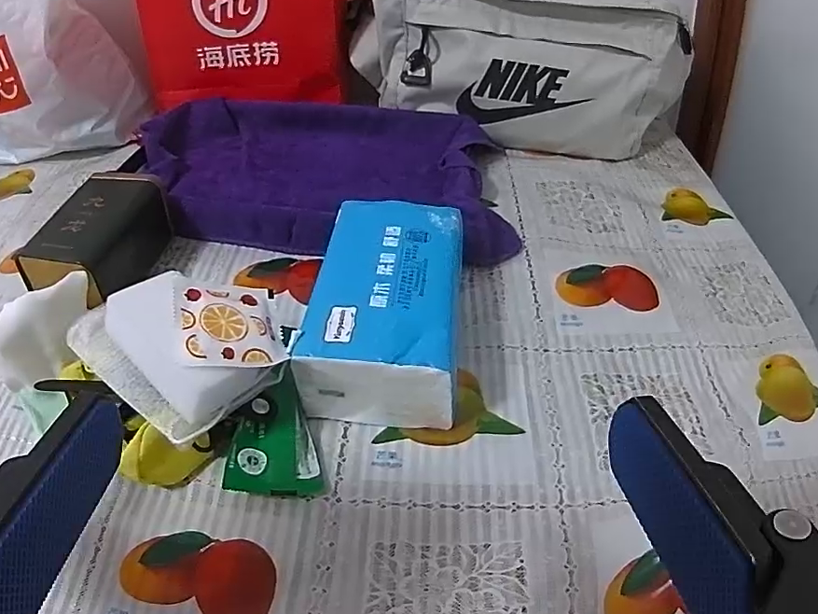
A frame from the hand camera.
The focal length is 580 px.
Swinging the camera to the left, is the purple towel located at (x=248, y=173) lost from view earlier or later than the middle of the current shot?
later

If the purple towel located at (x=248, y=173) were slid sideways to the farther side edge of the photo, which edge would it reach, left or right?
right

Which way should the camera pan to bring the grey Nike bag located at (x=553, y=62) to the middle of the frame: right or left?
right

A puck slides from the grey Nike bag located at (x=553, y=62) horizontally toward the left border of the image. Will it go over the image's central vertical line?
yes

